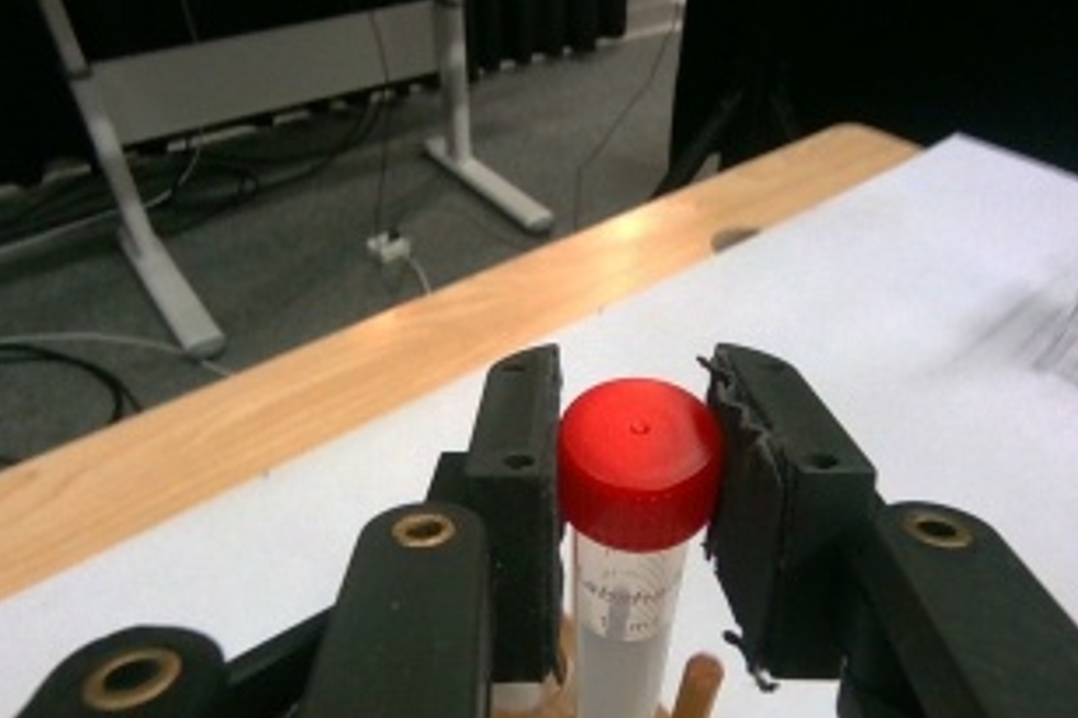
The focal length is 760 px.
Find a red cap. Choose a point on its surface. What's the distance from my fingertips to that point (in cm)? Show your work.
Where the fingertips would meet: at (628, 437), depth ≈ 11.4 cm
Red cap: at (638, 429), depth ≈ 9.0 cm
Forward = object depth − fingertip depth = 9.0 − 11.4 = -2.4 cm
Right of the fingertips ≈ -0.1 cm
Down from the fingertips ≈ -0.2 cm
Straight-line distance = √(forward² + right² + down²) = √((-2.4)² + (-0.1)² + (-0.2)²) = 2.4 cm
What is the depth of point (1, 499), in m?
0.346
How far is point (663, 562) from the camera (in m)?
0.091
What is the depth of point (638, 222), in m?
0.550
